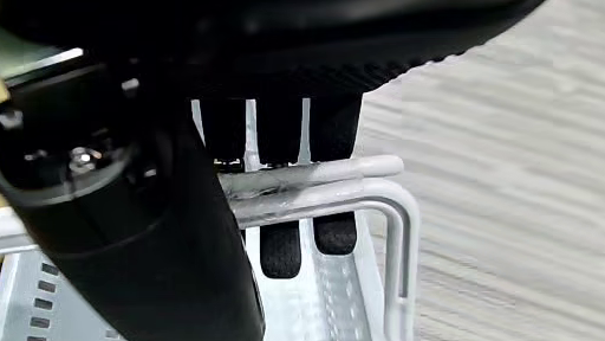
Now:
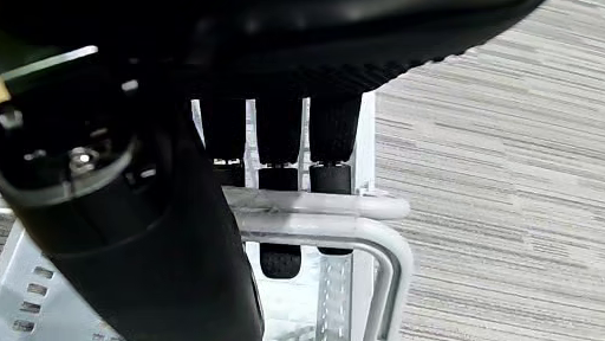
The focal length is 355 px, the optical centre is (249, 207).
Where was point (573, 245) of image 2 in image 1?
out of view
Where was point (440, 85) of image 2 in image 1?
[531, 118]
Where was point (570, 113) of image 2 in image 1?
out of view
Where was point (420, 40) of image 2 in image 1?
on the gripper
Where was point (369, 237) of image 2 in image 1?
moved
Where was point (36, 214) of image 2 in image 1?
on the gripper
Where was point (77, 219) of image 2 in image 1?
on the gripper
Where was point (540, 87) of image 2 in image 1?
out of view
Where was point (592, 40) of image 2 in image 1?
out of view
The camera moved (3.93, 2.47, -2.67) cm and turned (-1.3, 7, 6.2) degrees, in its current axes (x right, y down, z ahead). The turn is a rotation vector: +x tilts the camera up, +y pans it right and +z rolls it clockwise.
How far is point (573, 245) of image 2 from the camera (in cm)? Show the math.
Match in image 1: out of view, so can't triangulate
Depth ≈ 79.5 cm
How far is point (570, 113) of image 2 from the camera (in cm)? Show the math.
Match in image 1: out of view, so can't triangulate
Depth ≈ 105.5 cm
